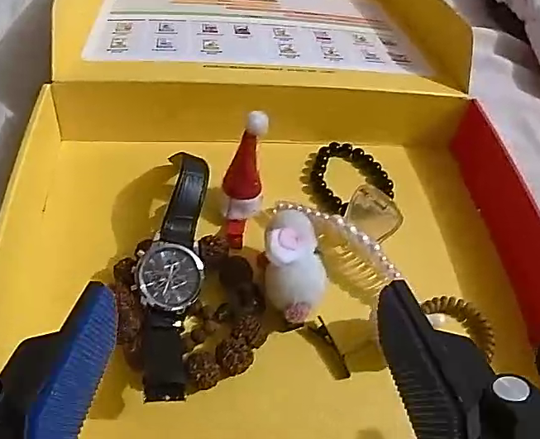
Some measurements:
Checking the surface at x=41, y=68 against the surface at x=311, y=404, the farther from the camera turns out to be the surface at x=41, y=68.
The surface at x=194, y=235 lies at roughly 29.3 centimetres from the camera.
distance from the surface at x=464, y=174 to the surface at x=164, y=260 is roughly 24.7 centimetres
